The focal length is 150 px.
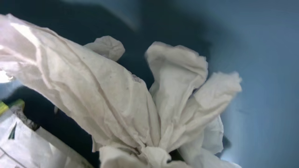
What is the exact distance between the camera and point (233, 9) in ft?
0.33

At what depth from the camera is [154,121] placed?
0.08 metres

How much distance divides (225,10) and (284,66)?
58 millimetres

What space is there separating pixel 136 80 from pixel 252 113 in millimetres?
85

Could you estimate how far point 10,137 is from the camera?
82 mm

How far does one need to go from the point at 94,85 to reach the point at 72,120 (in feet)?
0.13

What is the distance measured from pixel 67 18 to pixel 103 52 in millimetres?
33

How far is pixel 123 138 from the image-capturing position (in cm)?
7.3

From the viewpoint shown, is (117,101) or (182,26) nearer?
(117,101)

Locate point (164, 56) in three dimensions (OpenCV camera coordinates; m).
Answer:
(0.008, -0.016, 0.089)

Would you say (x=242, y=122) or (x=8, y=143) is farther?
(x=242, y=122)

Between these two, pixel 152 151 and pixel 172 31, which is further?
pixel 172 31

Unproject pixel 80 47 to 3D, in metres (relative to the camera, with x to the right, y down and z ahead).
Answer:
(-0.037, -0.019, 0.079)

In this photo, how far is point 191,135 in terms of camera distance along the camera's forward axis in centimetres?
7.7

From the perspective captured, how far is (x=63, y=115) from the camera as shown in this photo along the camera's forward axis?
0.10 metres

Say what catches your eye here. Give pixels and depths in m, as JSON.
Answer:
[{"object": "crumpled white tissue", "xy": [116, 102], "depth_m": 0.074}]

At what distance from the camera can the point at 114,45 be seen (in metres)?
0.10

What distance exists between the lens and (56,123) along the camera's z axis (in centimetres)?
9.9
